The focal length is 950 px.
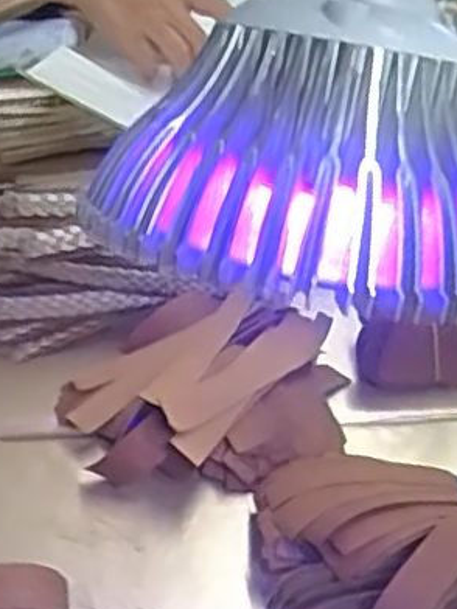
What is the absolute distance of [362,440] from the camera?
49.9 cm

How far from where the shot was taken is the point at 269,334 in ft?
1.663

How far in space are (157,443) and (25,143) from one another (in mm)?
314

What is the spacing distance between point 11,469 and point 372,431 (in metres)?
0.188

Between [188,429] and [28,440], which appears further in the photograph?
[28,440]

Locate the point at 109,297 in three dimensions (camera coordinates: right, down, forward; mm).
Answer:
(-67, -3, 541)

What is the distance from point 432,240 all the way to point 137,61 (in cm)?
68.3

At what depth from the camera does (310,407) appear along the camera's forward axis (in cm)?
48.8

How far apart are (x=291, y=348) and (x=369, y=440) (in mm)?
64

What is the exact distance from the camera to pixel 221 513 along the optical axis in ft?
1.464

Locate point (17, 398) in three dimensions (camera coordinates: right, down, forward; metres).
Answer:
(-0.114, 0.052, 0.514)

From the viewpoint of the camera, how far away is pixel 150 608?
0.401 metres

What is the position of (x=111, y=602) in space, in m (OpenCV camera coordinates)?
(-0.051, 0.129, 0.403)

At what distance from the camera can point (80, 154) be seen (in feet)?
2.259

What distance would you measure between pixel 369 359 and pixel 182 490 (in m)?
0.140

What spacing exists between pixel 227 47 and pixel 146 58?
645 millimetres

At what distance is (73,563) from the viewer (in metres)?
0.417

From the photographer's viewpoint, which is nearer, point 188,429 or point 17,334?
point 188,429

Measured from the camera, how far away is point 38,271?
0.523 metres

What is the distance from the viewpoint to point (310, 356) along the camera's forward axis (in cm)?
49.7
